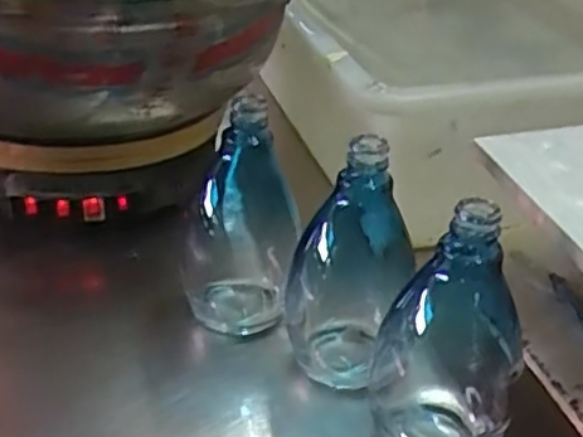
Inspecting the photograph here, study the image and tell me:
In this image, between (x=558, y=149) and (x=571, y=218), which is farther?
(x=558, y=149)

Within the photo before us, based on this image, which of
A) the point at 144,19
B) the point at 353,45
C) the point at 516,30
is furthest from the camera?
the point at 353,45

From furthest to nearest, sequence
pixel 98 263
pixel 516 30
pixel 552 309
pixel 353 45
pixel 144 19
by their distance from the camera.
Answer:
pixel 353 45 > pixel 516 30 > pixel 98 263 > pixel 144 19 > pixel 552 309

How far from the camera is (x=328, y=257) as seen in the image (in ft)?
1.423

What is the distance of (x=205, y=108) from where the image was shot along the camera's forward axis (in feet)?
1.806

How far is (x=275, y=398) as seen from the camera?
1.402 ft

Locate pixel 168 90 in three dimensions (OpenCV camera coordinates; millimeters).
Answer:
(-80, -83, 489)

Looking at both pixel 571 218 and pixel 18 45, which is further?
pixel 18 45

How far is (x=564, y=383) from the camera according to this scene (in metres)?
0.361

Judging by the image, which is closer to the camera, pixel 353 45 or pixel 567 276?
pixel 567 276

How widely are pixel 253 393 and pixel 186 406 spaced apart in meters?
0.038

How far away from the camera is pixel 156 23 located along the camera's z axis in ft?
1.479

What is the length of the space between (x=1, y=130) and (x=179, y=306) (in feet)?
0.527

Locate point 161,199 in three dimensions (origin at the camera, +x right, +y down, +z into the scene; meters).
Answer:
(-0.097, -0.014, 0.566)

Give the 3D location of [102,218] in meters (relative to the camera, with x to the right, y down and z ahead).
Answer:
(-0.137, 0.000, 0.552)

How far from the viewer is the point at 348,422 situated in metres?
0.417

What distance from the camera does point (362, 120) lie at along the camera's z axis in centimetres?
48.6

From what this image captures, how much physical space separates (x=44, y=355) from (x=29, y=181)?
0.394 feet

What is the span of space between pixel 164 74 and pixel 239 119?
0.083 meters

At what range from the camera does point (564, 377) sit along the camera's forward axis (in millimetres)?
365

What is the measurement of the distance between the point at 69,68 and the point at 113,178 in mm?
98

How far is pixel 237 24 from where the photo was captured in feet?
1.707

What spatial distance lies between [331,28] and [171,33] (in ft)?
1.571
